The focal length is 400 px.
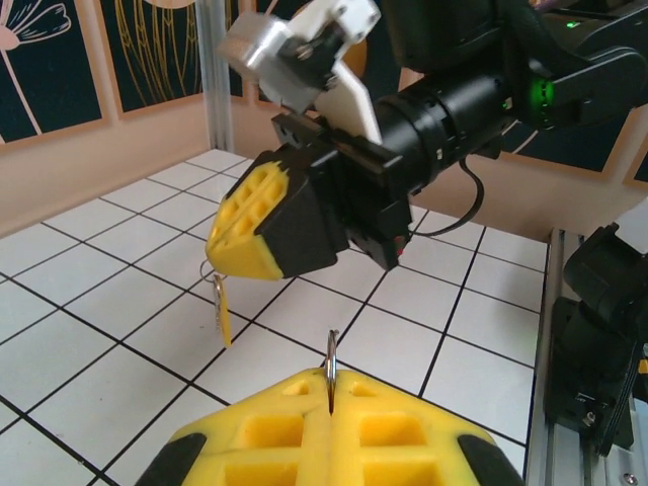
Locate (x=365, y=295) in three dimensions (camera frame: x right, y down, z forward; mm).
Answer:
(55, 64, 512)

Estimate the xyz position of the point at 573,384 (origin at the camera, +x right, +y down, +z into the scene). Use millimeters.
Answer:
(252, 139, 397)

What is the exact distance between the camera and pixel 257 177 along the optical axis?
225mm

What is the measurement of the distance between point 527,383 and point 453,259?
21.8 centimetres

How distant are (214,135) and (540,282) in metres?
0.743

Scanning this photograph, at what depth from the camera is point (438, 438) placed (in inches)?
2.47

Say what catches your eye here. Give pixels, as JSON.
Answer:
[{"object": "orange-headed key", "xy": [221, 312]}, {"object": "keyring", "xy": [331, 354]}]

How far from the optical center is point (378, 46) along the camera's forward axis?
0.699m

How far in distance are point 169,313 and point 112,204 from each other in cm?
30.6

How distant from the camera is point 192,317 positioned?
1.515ft

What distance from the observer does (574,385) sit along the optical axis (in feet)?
1.300

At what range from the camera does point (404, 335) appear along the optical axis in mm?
458

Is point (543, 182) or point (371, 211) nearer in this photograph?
point (371, 211)

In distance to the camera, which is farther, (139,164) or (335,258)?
(139,164)

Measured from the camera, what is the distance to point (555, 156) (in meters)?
0.639

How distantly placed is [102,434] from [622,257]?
0.478 meters

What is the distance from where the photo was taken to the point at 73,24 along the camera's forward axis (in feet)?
1.995

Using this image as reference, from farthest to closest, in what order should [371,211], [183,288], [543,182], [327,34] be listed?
[543,182] → [183,288] → [371,211] → [327,34]
